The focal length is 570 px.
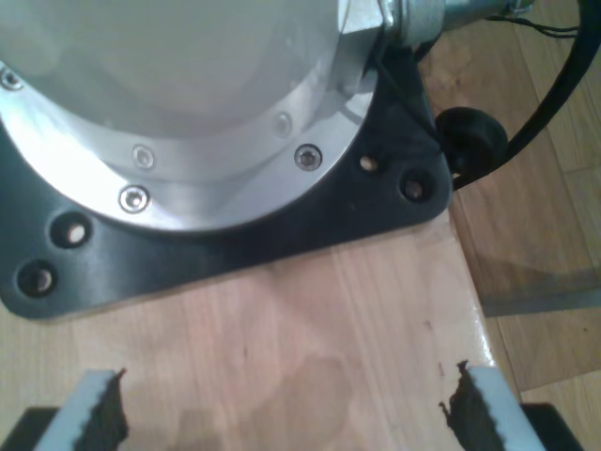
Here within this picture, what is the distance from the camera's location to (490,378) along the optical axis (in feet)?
0.38

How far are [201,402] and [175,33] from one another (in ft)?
0.43

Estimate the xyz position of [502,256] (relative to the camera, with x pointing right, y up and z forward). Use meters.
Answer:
(0.337, -0.045, 0.964)

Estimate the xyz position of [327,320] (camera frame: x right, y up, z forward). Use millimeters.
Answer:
(8, -29, 184)

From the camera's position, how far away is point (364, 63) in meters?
0.14

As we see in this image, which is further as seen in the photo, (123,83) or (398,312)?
(398,312)

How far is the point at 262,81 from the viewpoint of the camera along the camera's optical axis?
3.78 inches

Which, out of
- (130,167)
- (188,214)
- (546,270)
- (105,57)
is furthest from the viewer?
(546,270)

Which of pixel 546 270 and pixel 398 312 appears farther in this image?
pixel 546 270

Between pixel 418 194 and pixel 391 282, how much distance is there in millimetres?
30

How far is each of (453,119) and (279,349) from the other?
0.10 m

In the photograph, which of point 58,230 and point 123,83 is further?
point 58,230

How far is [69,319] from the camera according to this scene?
0.18m

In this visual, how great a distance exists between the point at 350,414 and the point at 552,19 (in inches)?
43.60

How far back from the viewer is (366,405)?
0.592 feet

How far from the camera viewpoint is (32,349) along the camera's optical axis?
0.18 m

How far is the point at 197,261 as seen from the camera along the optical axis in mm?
168

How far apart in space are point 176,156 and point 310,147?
0.142ft

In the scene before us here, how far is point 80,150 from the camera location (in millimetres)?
164

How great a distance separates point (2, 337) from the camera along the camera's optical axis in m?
0.18

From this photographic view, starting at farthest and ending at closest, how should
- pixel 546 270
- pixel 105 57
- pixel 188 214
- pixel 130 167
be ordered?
pixel 546 270
pixel 188 214
pixel 130 167
pixel 105 57

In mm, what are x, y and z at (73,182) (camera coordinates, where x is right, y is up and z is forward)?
(-67, 14, 168)

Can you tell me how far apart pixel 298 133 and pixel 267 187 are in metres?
0.03
